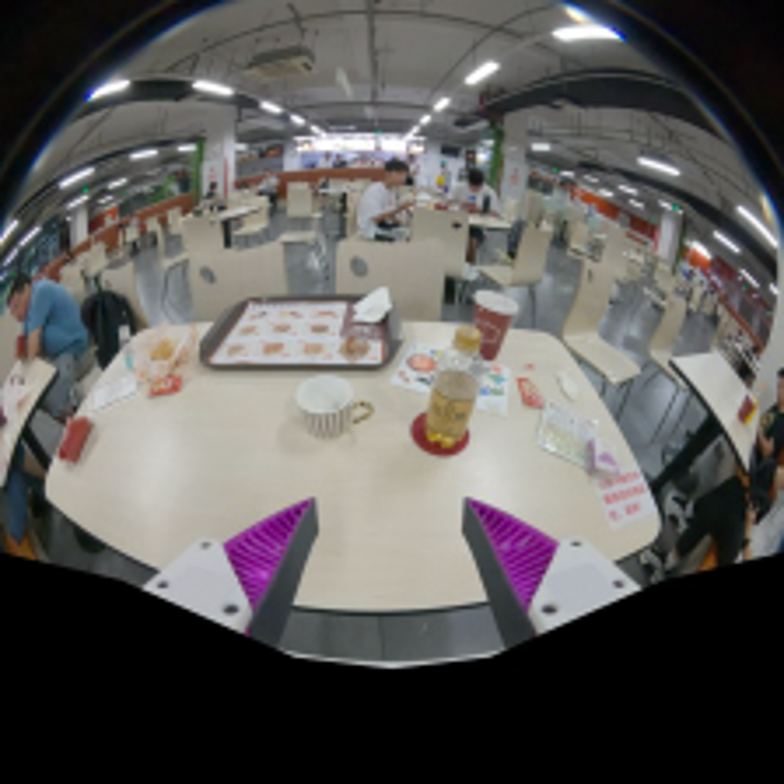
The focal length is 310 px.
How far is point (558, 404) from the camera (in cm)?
52.9
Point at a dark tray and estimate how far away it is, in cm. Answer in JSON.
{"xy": [390, 327], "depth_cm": 62.7}
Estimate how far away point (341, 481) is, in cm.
38.3
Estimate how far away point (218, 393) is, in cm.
48.4
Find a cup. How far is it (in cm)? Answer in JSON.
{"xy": [327, 407], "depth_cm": 42.5}
